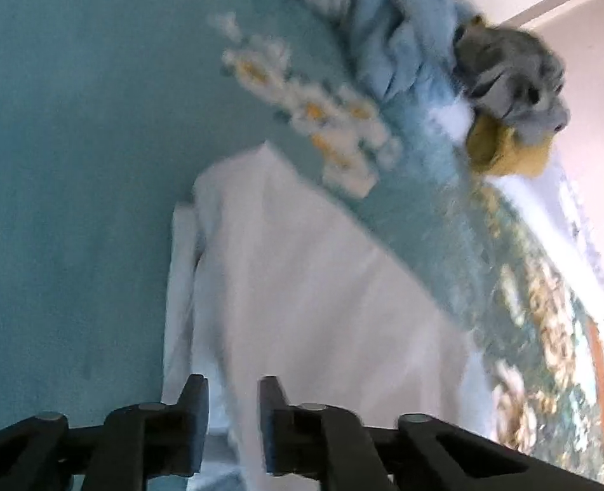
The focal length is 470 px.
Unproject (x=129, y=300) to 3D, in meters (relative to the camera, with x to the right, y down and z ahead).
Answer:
(-0.075, 0.024, 0.195)

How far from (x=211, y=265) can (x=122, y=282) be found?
0.041m

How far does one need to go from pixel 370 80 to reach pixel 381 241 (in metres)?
0.178

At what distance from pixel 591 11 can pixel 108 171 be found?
373.4 centimetres

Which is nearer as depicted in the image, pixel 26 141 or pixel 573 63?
pixel 26 141

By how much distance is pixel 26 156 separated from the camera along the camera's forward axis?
0.589 feet

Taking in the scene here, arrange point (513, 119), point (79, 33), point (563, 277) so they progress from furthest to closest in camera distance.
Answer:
1. point (563, 277)
2. point (513, 119)
3. point (79, 33)

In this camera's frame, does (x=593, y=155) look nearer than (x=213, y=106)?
No

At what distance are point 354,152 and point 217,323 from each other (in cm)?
25.8

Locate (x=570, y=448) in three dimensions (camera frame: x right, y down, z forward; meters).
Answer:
(0.457, 0.324, 0.640)

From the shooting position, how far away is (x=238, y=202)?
23.1 centimetres

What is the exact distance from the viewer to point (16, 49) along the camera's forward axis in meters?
0.192

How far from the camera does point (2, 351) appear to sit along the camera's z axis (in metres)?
0.144

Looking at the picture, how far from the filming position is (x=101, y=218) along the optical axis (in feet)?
0.655

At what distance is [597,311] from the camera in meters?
1.079

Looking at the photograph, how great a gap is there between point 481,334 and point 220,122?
35.1 centimetres

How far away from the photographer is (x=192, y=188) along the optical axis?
0.821 feet

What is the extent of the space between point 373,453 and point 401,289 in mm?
215

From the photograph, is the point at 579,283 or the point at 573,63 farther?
the point at 573,63

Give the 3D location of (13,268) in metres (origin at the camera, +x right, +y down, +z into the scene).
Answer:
(-0.111, 0.008, 0.159)

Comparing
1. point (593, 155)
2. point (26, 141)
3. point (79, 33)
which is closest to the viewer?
point (26, 141)

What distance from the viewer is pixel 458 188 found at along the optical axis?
0.578m

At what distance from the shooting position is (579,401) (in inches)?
30.23
